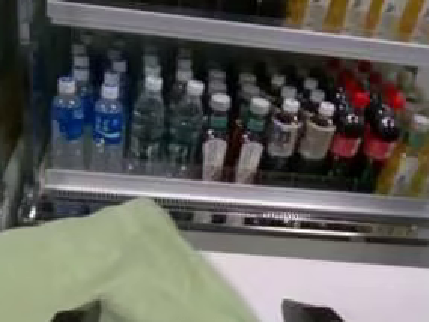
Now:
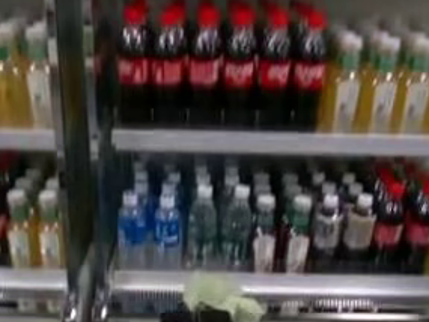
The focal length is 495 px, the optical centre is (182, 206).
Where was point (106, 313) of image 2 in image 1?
[35, 214]
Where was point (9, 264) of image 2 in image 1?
out of view
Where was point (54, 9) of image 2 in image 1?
out of view
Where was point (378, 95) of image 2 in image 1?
out of view
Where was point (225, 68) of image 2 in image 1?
out of view
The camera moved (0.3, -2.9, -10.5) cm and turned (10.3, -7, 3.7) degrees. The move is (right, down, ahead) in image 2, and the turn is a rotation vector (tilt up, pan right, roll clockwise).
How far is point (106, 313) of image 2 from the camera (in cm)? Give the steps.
In image 1: (35, 214)
Lens distortion: small
Corrected for the turn = (35, 214) rotated by (-10.3, 7, -3.7) degrees = (100, 310)
Parallax in x = 100 − 106 = -6 px, too small to triangulate
Depth ≈ 107.5 cm
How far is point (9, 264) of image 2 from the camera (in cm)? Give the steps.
In image 1: out of view, so can't triangulate
Depth ≈ 116.0 cm
